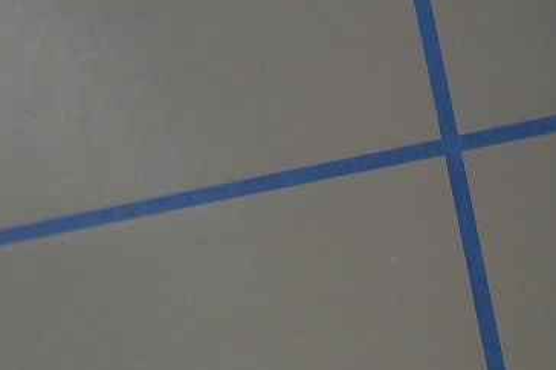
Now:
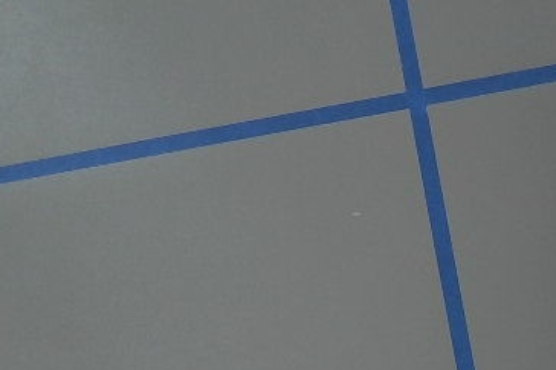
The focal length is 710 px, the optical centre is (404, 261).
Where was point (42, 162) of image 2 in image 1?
[89, 215]
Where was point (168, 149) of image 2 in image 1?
[210, 200]
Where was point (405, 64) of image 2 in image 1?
[440, 112]
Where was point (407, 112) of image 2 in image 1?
[442, 158]
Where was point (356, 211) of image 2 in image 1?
[394, 258]
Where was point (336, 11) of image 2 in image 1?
[371, 61]
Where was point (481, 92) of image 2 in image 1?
[516, 137]
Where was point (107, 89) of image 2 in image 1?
[151, 143]
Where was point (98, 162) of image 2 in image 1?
[143, 214]
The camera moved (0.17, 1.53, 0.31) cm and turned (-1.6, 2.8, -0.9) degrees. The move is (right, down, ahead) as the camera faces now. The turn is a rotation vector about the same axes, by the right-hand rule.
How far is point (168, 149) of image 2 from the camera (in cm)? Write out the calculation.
Match in image 1: (210, 200)
Lens distortion: small
Corrected for the turn = (210, 200) rotated by (1.6, -2.8, 0.9) degrees = (173, 176)
Parallax in y = 176 - 149 = 27 px
Pixels from centre = 176 - 261 = -85 px
Depth = (focal length * move down - pixels from centre * move ahead) / parallax = (710 * 1.53 - (-85) * 0.31) / 27 = (1086.3 - (-26.35)) / 27 = 1112.65 / 27 = 41.2 cm
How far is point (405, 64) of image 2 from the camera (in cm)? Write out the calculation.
Match in image 1: (440, 112)
Lens distortion: small
Corrected for the turn = (440, 112) rotated by (1.6, -2.8, 0.9) degrees = (408, 92)
Parallax in y = 92 - 64 = 28 px
Pixels from centre = 92 - 261 = -169 px
Depth = (focal length * move down - pixels from centre * move ahead) / parallax = (710 * 1.53 - (-169) * 0.31) / 28 = (1086.3 - (-52.39)) / 28 = 1138.69 / 28 = 40.7 cm
